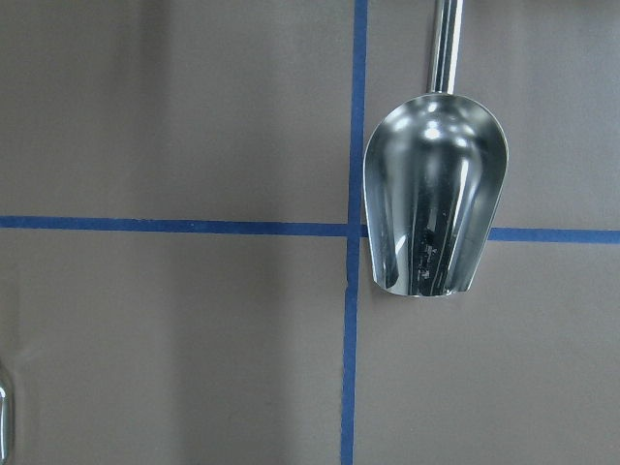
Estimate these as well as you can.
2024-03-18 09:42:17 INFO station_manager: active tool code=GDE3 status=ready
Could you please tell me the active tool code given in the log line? GDE3
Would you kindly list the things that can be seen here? There is a metal scoop, a greyish surface with blue lines, and part of a shiny object at the left edge.
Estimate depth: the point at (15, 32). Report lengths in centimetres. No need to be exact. 36
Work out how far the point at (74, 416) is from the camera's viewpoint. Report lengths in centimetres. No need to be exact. 36
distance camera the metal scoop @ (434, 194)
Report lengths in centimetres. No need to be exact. 32
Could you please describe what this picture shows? A shiny metal scoop lies on a greyish surface crossed by blue lines, with part of another shiny object at the left edge.
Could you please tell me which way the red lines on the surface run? The lines are actually blue, and they run both up and down and across the picture.
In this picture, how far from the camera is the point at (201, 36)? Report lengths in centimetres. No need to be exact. 35
